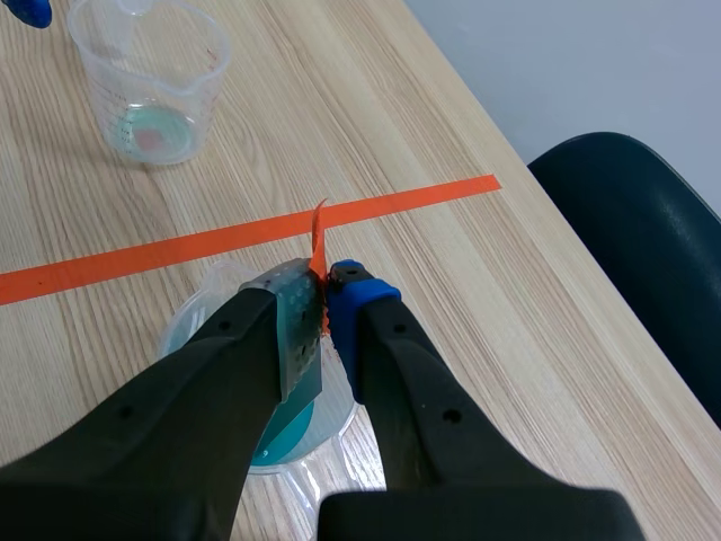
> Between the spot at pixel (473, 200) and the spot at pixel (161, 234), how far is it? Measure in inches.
11.6 in.
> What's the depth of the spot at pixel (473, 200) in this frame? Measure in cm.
45.0 cm.
